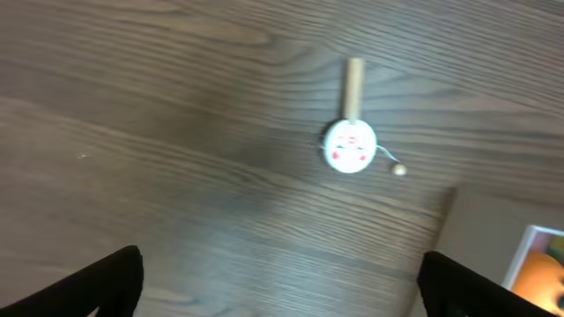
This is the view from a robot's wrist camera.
Prompt: Would sliding the orange toy rightward in the image start closing the horizontal gap to the wooden handle?
Response: no

Prompt: Would shoving the orange toy leftward bring it closer to the middle of the picture?
Response: yes

Prompt: If someone crossed the wooden handle over to the gripper's opposite side, would it move right or left as seen by the camera?
Response: left

